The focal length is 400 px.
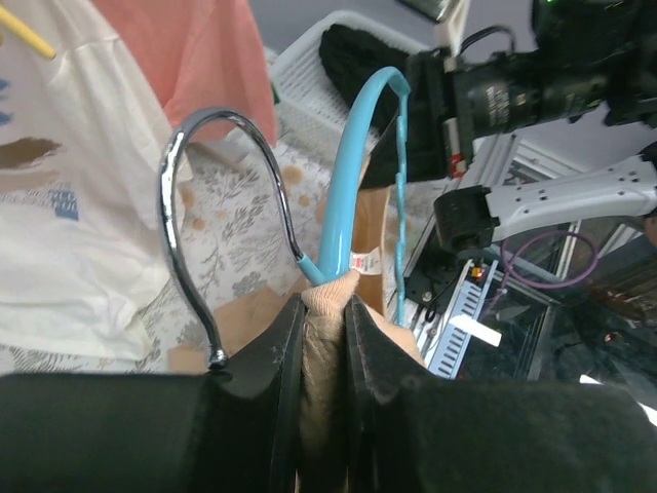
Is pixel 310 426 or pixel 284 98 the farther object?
pixel 284 98

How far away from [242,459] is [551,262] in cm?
71.9

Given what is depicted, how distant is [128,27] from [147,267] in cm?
31.1

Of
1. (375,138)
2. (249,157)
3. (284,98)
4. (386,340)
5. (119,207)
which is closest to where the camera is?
(386,340)

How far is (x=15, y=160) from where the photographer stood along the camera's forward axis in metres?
0.491

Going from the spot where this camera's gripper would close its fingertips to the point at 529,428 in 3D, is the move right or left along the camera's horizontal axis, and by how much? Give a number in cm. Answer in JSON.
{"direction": "right", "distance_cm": 2.0}

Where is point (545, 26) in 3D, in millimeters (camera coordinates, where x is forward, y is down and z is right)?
(268, -154, 146)

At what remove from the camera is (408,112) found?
32.6 cm

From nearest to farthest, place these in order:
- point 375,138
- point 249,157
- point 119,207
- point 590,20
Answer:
1. point 590,20
2. point 119,207
3. point 249,157
4. point 375,138

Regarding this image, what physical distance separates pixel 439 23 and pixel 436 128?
3.03 inches

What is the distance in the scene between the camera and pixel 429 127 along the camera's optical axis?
327 mm

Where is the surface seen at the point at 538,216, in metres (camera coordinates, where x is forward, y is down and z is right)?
(0.497, -0.045, 0.260)

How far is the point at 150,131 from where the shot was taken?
392 mm

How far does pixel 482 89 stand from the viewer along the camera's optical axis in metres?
0.307

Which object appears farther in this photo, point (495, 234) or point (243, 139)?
point (243, 139)

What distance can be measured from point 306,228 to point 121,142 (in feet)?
1.042

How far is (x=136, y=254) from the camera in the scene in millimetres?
572

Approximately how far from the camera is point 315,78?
75.0 cm

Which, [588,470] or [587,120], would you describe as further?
[587,120]

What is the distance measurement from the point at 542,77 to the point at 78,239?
602mm

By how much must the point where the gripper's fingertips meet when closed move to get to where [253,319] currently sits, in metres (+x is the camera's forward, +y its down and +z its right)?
(0.426, 0.079, -0.109)

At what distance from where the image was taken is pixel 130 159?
1.315 feet

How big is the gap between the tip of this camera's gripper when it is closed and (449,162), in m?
0.223

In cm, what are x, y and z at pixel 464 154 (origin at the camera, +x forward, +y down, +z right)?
(31.9, -7.8, 10.7)

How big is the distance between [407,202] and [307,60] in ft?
1.021

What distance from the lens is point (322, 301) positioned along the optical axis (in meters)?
0.123

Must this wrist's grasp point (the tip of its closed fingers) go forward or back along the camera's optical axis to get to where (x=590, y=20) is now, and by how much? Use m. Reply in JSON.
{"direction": "forward", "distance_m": 0.100}
